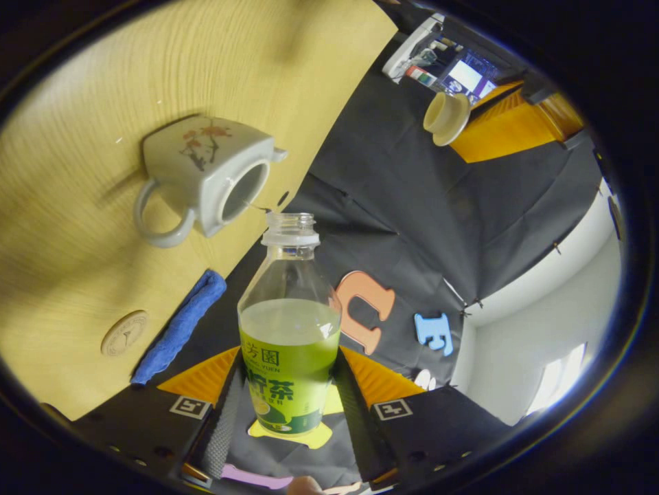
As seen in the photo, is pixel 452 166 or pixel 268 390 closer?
pixel 268 390

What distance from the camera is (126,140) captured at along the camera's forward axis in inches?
2.58

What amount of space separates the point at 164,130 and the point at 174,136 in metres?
0.015

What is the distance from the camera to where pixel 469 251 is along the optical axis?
3.531 ft

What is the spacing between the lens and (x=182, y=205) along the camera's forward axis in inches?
3.60

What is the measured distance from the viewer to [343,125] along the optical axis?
2.789ft

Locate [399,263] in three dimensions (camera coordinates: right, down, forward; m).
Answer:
(0.346, 0.086, 1.032)

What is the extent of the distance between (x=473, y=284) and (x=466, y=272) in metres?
0.158

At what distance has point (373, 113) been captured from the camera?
90.7 centimetres

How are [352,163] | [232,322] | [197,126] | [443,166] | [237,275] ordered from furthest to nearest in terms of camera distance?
[443,166], [352,163], [237,275], [232,322], [197,126]

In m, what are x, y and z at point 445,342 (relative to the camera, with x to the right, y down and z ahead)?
(0.711, 0.611, 1.056)

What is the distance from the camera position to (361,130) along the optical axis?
0.874 meters

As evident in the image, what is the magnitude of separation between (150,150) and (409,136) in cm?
117.8

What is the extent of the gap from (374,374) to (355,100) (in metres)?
1.195

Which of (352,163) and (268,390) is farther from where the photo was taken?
(352,163)

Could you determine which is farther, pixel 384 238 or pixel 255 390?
pixel 384 238

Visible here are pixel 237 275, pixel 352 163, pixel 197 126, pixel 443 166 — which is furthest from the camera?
pixel 443 166

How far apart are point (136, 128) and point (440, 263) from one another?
4.325 ft

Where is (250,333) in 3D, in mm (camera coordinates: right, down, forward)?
(-40, 51, 101)

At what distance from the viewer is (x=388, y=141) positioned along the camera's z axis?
913 millimetres

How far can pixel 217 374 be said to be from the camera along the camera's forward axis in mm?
86

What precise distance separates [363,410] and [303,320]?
0.059 m

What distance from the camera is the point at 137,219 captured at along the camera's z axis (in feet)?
0.252
